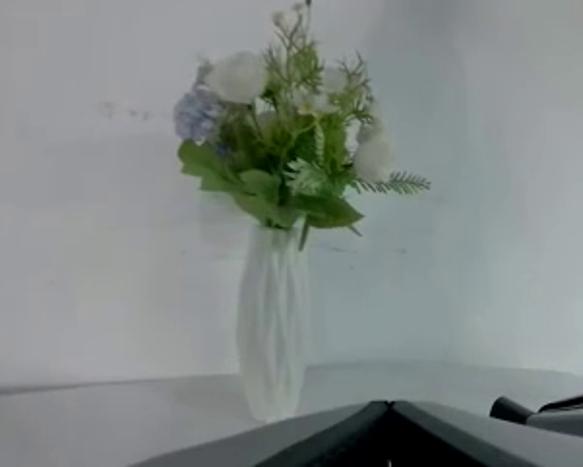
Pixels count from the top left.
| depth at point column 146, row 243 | 13.3 inches |
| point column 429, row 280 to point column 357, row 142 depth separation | 8.4 inches |
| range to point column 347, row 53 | 13.6 inches |
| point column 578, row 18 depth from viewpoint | 16.2 inches |
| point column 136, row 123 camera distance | 12.4 inches |
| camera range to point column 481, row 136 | 15.9 inches |
